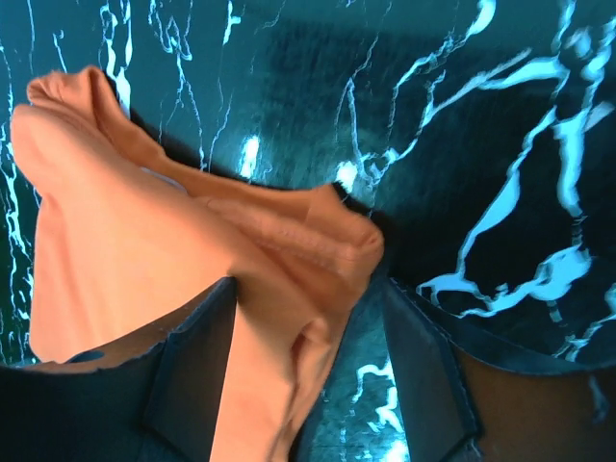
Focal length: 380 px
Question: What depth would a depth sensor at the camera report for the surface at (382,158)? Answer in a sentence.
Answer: The surface at (382,158) appears at a camera distance of 142 mm.

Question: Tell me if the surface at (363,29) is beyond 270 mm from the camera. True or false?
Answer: False

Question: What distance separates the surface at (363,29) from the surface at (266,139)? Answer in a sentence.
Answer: The segment joining the surface at (363,29) and the surface at (266,139) has a length of 59 mm.

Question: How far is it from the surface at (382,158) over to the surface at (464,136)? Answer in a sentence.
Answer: The Euclidean distance from the surface at (382,158) to the surface at (464,136) measures 30 mm.

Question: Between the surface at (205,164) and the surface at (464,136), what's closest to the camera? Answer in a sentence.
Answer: Between the surface at (464,136) and the surface at (205,164), the nearer to the camera turns out to be the surface at (464,136).

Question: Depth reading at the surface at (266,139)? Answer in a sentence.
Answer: The picture puts the surface at (266,139) at a depth of 165 mm.

